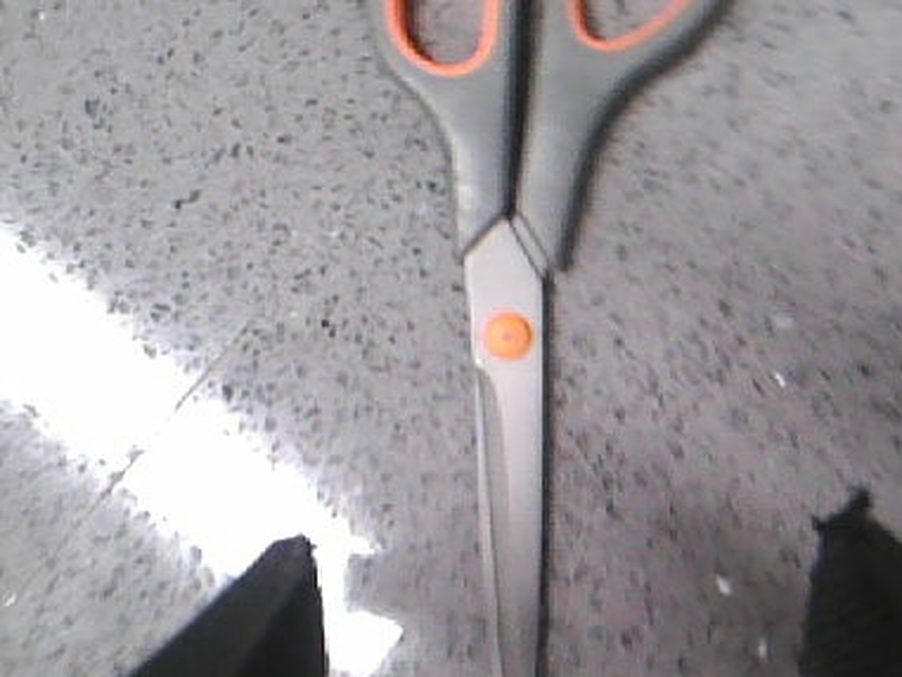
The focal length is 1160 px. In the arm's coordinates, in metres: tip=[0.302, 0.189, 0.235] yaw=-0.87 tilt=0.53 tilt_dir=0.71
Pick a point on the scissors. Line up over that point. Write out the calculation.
Scissors: at (517, 169)
Where the gripper would land: (586, 551)
Offset right in the picture ≈ -0.012 m
Offset up in the picture ≈ 0.078 m
Picture right, in the arm's axes = (cos(yaw), sin(yaw)) = (cos(-0.87), sin(-0.87)) = (0.645, -0.764)
Picture up, in the arm's axes = (-sin(yaw), cos(yaw)) = (0.764, 0.645)
Move = offset right × picture right + offset up × picture up = -0.012 × (0.645, -0.764) + 0.078 × (0.764, 0.645) = (0.052, 0.059) m
Target = tip + move = (0.302, 0.189) + (0.052, 0.059) = (0.354, 0.248) m
Length of the move = √(0.052² + 0.059²) = 0.079 m
Already lined up (within 0.02 m)? 0.079 ≥ 0.02, so no
